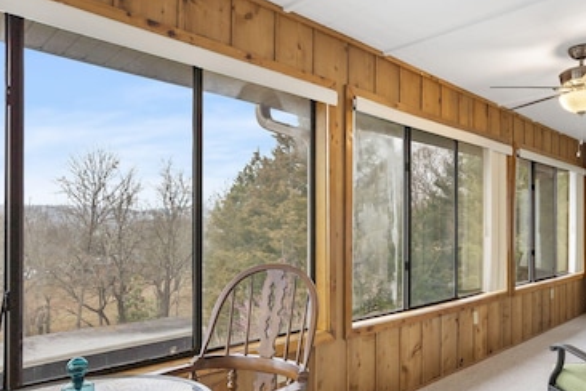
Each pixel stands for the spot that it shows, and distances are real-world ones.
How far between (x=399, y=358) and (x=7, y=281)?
9.02 feet

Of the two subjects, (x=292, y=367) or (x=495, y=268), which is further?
(x=495, y=268)

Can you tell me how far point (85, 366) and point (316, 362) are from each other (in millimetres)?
1858

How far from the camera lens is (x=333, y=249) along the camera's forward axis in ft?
11.1

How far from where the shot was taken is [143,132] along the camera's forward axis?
104 inches

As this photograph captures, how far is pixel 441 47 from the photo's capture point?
3.70 meters

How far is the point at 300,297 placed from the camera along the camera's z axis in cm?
333

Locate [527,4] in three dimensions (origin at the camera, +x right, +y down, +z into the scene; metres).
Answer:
(1.37, -1.11, 2.96)

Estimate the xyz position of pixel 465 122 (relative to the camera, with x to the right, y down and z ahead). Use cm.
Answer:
(165, -69, 481)

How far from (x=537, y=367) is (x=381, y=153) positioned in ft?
8.09

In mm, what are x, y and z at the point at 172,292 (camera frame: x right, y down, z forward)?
(-620, 509, 2669)

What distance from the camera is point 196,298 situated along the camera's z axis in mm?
2736

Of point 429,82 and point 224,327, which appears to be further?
point 429,82

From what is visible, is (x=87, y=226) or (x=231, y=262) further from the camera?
(x=231, y=262)

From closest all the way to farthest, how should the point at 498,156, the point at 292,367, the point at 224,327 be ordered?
1. the point at 292,367
2. the point at 224,327
3. the point at 498,156

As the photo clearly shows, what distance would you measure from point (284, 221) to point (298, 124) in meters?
0.66

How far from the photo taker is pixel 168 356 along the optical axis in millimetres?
2593

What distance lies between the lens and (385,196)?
13.5ft

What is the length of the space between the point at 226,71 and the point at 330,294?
1.54 meters

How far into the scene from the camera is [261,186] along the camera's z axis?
318cm

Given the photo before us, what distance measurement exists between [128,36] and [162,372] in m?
1.58

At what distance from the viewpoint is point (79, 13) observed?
235cm

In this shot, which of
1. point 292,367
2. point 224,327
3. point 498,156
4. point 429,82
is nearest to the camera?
point 292,367
